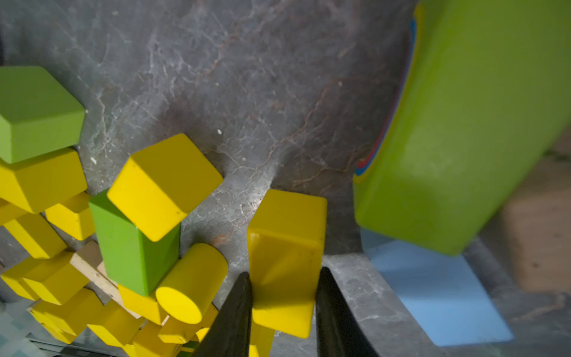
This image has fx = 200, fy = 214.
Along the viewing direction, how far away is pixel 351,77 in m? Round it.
0.07
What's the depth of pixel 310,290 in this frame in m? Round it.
0.08
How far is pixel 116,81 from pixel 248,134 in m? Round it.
0.07
